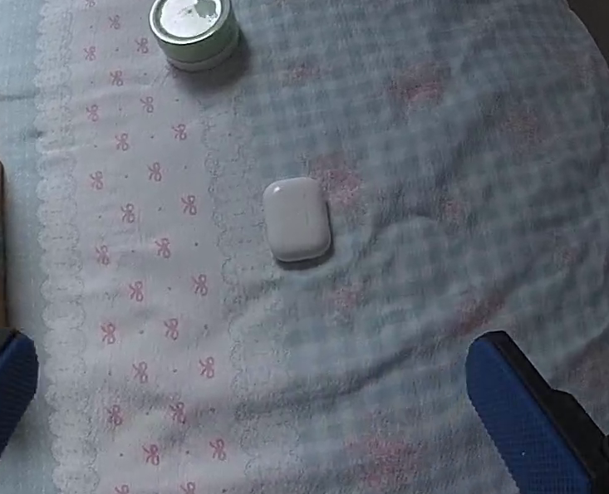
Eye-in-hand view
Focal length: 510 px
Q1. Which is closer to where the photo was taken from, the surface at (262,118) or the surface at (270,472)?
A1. the surface at (270,472)

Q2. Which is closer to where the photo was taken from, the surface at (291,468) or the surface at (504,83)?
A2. the surface at (291,468)

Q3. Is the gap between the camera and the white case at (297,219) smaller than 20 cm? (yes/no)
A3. no

